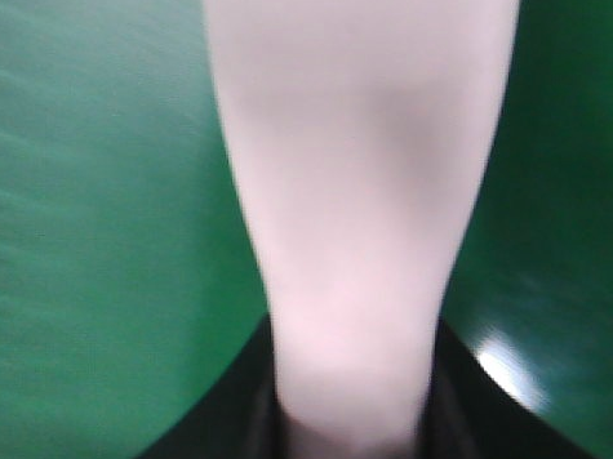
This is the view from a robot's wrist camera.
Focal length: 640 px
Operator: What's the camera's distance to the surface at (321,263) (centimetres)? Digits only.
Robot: 8.5
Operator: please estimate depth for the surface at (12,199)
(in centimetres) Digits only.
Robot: 14.7
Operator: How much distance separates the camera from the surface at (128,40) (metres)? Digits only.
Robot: 0.129
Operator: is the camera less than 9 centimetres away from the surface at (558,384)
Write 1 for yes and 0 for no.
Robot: 0
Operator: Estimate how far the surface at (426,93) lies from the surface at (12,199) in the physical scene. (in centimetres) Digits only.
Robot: 10.7
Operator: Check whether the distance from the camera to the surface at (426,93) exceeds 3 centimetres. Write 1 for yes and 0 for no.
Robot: 1
